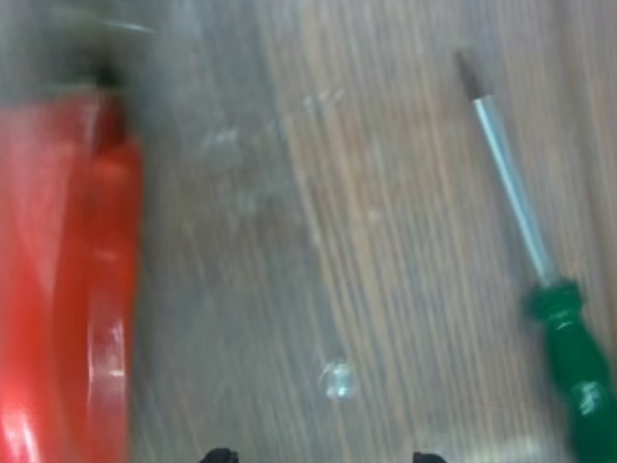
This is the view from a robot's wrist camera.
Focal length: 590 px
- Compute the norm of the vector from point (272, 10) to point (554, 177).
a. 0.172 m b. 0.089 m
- b
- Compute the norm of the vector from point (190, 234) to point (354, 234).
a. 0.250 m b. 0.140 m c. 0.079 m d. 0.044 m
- d
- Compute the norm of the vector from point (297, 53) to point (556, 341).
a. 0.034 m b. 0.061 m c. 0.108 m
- c
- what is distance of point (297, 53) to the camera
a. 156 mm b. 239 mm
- a
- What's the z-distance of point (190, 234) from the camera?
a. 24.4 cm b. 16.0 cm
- b
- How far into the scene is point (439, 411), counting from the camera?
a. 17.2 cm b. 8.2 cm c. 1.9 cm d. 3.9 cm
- a
